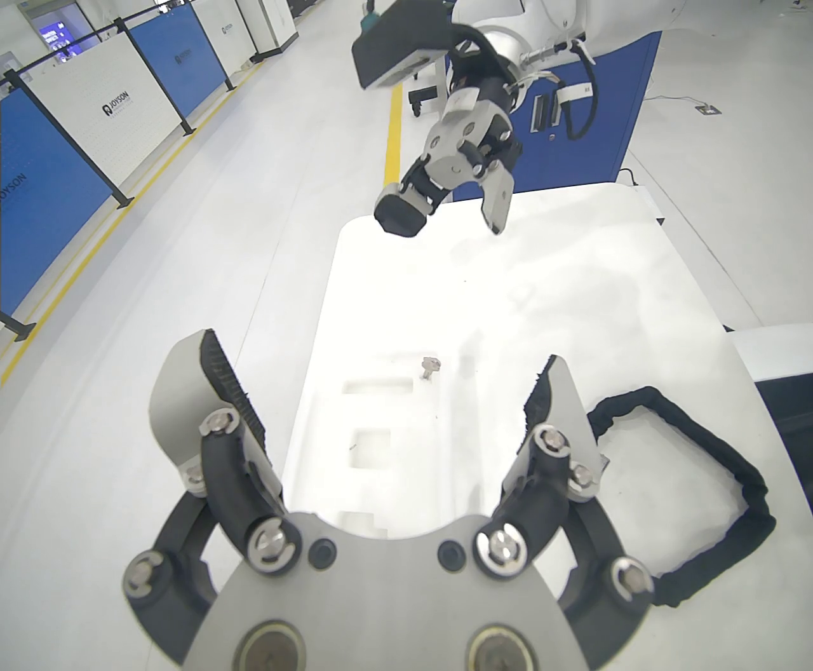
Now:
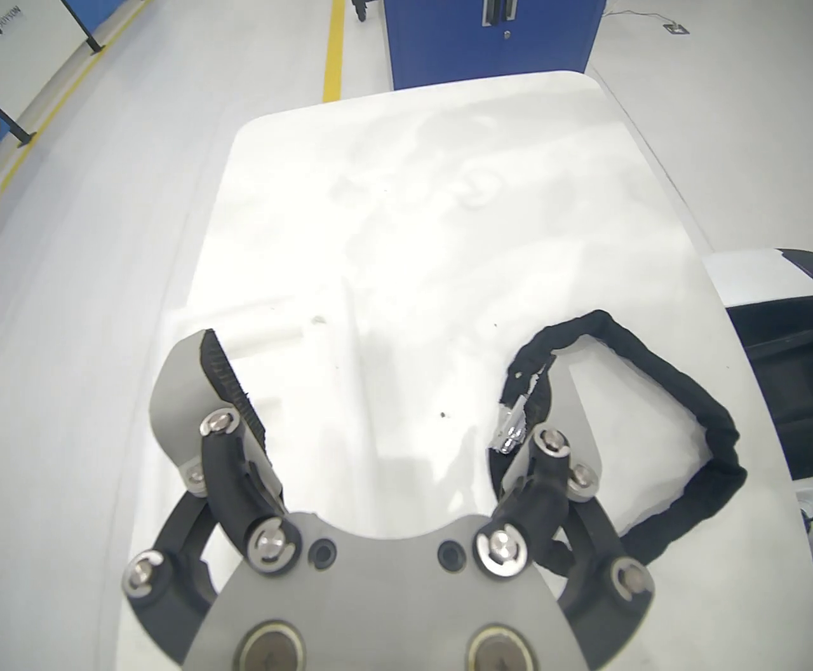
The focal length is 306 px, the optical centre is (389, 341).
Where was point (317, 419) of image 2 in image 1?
[428, 461]
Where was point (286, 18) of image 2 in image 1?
[352, 114]
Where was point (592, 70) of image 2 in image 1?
[630, 155]
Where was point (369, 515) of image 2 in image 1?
hidden
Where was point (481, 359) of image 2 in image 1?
hidden
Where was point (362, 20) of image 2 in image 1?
[417, 116]
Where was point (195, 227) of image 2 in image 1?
[271, 288]
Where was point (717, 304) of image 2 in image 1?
[749, 383]
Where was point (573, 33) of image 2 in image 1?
[610, 134]
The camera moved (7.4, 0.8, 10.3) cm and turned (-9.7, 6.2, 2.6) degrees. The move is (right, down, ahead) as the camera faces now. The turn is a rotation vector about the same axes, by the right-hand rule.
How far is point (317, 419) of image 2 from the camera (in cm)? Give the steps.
Same point in image 1: (428, 461)
Lens distortion: small
With the camera's turn undone = (428, 461) rotated by (9.7, -6.2, -2.6) degrees = (397, 403)
Disparity in x = 397 - 317 = 80 px
Pixels from centre = 397 - 389 = 8 px
Depth = (focal length · move right - pixels from centre · move ahead) / disparity = (306 · 7.4 - 8 · 10.3) / 80 = (2264.4 - 82.4) / 80 = 2182 / 80 = 27.3 cm
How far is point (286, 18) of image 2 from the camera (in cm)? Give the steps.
Same point in image 1: (352, 114)
Lens distortion: too large to triangulate
Estimated depth ≈ 208.0 cm
